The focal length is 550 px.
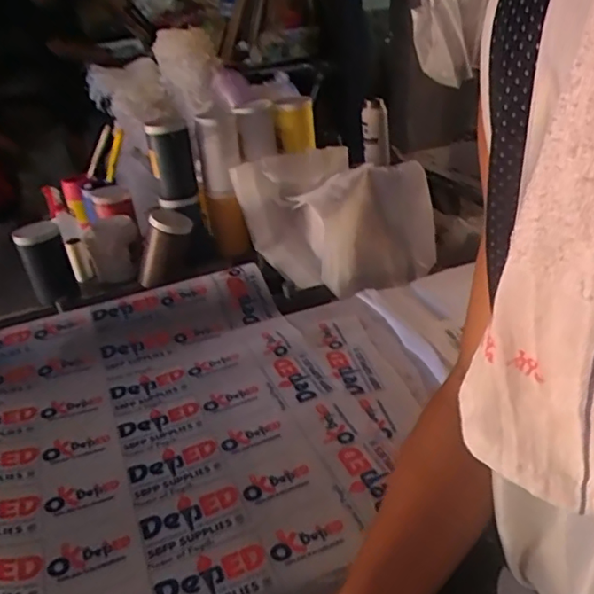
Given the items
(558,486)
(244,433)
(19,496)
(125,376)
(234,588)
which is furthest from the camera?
(125,376)

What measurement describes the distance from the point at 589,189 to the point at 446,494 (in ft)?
0.87

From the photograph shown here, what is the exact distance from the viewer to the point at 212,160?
1.28 meters

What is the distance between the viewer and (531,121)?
0.28 m

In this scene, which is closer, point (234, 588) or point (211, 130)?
point (234, 588)

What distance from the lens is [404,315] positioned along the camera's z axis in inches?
43.10

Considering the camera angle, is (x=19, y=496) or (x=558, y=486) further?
(x=19, y=496)

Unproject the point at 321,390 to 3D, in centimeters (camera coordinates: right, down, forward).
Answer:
(4.0, 15.3, 90.7)

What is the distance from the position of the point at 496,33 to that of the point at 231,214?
1.13 m

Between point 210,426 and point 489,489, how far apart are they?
527mm

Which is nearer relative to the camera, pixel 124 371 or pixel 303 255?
pixel 124 371

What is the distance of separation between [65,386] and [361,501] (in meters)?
0.55

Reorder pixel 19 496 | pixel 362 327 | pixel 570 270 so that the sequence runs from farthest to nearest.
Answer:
pixel 362 327 → pixel 19 496 → pixel 570 270

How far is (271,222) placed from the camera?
1.36 metres

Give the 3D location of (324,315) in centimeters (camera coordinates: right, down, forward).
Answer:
(5.7, 3.7, 112.4)

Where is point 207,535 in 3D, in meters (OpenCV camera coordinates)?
(-0.110, 0.292, 0.679)

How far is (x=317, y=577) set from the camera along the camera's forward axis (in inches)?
24.32

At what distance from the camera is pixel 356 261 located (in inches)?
47.67

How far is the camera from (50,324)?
3.543 feet

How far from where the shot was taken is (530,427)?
1.011ft

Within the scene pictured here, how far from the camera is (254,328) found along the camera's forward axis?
3.602ft

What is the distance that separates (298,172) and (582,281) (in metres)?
1.14

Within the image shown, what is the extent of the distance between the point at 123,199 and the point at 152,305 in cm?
45.2
